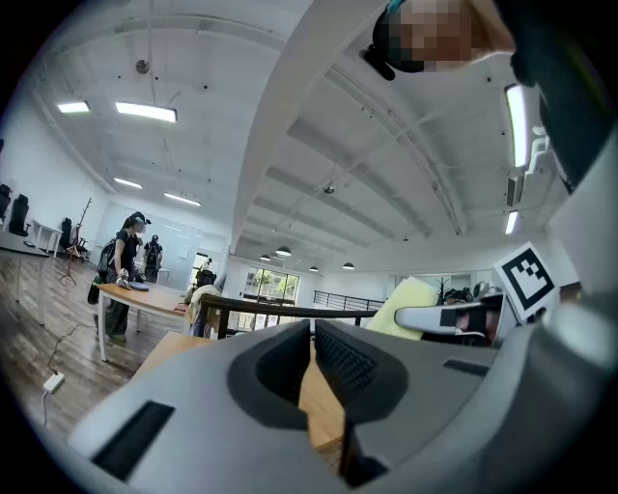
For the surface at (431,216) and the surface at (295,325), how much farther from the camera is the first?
3.27 metres
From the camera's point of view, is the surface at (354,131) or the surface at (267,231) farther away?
The surface at (267,231)
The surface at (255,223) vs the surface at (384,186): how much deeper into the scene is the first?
2.34 metres
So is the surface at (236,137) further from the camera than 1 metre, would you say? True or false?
True
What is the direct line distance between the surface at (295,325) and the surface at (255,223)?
5.58 metres
